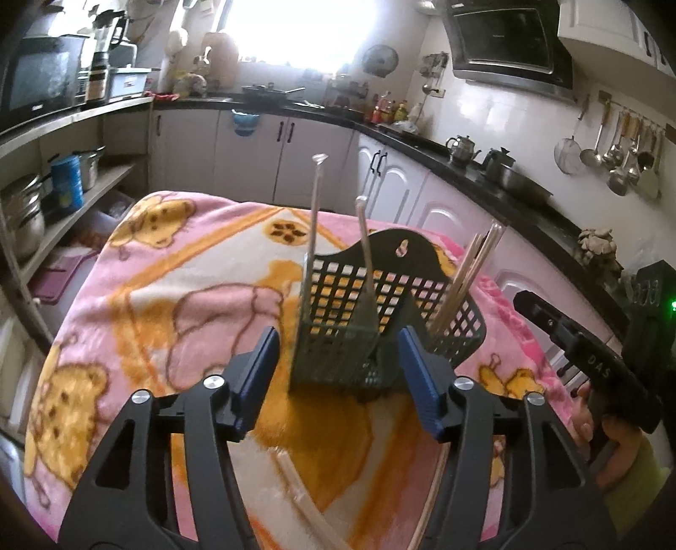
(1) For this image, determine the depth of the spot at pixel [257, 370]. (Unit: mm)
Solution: 87mm or so.
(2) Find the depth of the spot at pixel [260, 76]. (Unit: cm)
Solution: It's 151.1cm away.
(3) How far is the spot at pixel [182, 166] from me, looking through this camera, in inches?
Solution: 50.9in or so.
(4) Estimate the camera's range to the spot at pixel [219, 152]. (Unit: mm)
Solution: Depth: 1323mm.
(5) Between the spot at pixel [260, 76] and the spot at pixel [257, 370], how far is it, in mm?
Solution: Around 2135mm.
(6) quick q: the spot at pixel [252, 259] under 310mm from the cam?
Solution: no
